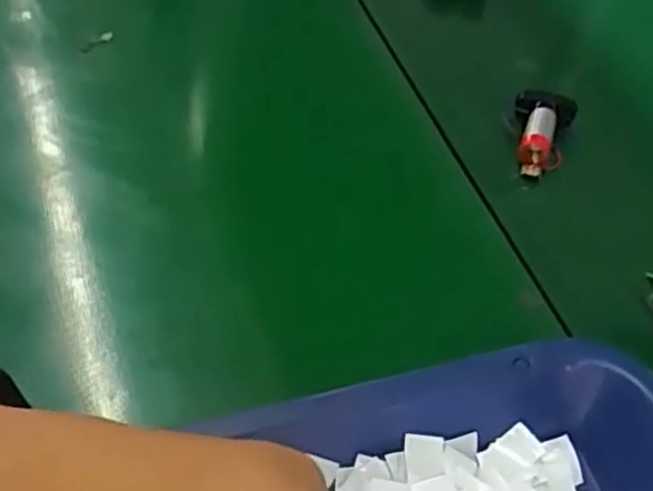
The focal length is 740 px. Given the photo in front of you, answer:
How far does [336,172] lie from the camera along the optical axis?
0.827 meters

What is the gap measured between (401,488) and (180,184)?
2.072ft

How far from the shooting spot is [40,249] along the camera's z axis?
33.9 centimetres

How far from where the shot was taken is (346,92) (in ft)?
2.451

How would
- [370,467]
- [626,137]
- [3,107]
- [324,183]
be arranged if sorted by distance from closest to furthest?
[370,467], [3,107], [324,183], [626,137]

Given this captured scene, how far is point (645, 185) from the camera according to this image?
97.5 centimetres

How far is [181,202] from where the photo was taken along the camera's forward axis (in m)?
0.855

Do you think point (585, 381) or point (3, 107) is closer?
point (585, 381)

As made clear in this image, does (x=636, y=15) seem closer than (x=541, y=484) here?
No

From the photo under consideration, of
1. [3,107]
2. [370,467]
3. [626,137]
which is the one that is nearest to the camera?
[370,467]

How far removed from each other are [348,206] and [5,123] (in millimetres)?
508

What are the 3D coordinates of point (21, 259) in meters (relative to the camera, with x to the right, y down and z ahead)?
(-0.139, 0.007, 0.336)

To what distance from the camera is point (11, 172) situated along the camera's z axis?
1.215 feet

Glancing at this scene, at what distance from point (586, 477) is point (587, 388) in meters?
0.036

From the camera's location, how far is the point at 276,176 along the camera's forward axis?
82.7 centimetres

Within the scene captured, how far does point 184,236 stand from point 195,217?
0.032 meters

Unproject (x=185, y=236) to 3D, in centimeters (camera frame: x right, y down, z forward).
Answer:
(-17.0, -1.0, 88.8)

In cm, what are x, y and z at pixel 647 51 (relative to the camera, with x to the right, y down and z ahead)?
(38.7, -23.2, 90.1)

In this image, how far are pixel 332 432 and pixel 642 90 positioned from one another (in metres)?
0.809

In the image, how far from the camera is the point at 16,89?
403 mm

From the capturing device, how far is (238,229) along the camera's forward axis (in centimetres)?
88.7

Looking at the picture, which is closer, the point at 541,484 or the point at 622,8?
the point at 541,484

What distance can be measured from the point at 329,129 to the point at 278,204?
0.400 ft
